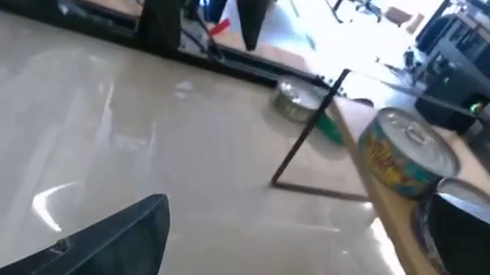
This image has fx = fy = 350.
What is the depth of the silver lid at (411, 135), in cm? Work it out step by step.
Real size ≈ 8.4 cm
Edge pixels: (380, 109), (455, 172)
Size in pixels = √((455 − 380)² + (172 − 109)²) = 98 px
Depth = focal length × real size / size in pixels = 350 × 8.4 / 98 = 30.0 cm
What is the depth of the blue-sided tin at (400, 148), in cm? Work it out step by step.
Real size ≈ 7.2 cm
Edge pixels: (373, 121), (435, 183)
Size in pixels = √((435 − 373)² + (183 − 121)²) = 88 px
Depth = focal length × real size / size in pixels = 350 × 7.2 / 88 = 28.6 cm
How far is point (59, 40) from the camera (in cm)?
47.7
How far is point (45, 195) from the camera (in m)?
0.313
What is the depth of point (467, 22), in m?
3.209
